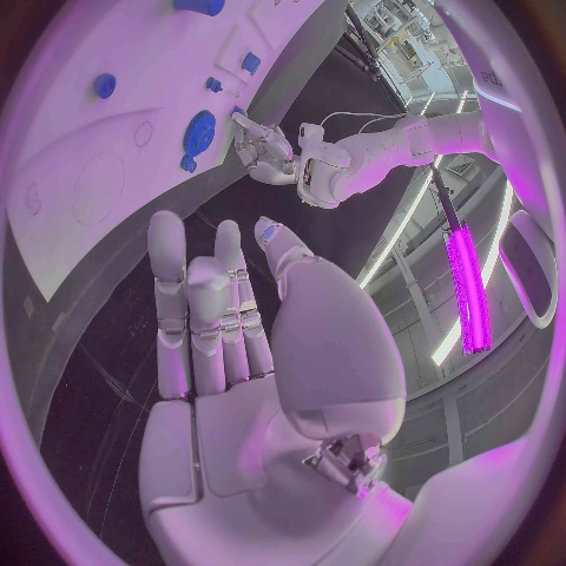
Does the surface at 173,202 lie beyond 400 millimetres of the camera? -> No
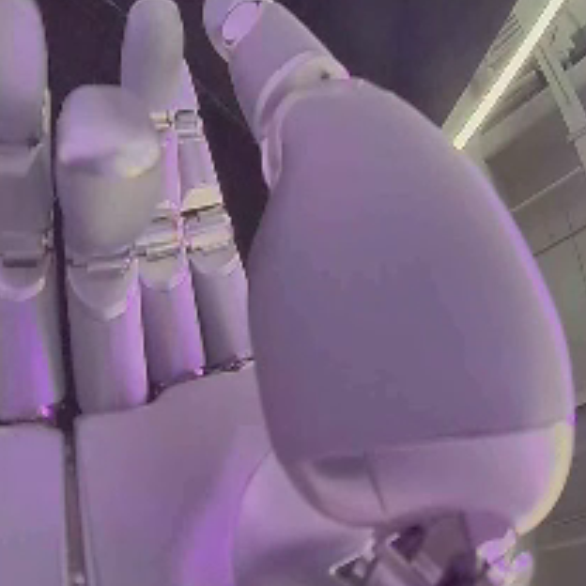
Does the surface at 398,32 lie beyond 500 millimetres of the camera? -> Yes
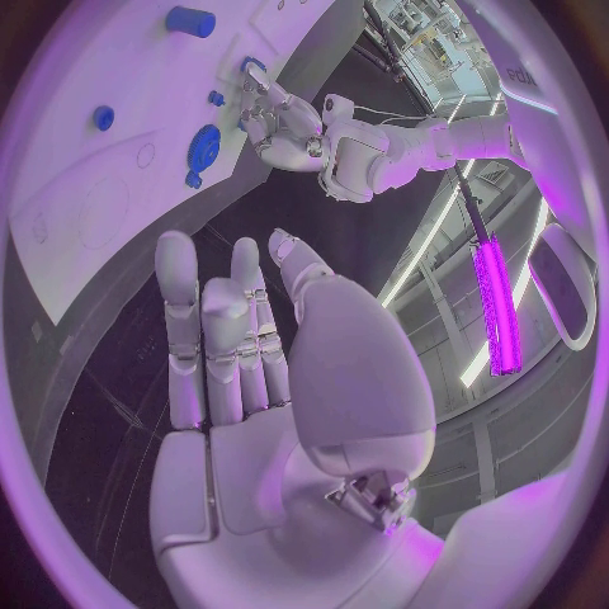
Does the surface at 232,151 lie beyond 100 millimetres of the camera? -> Yes
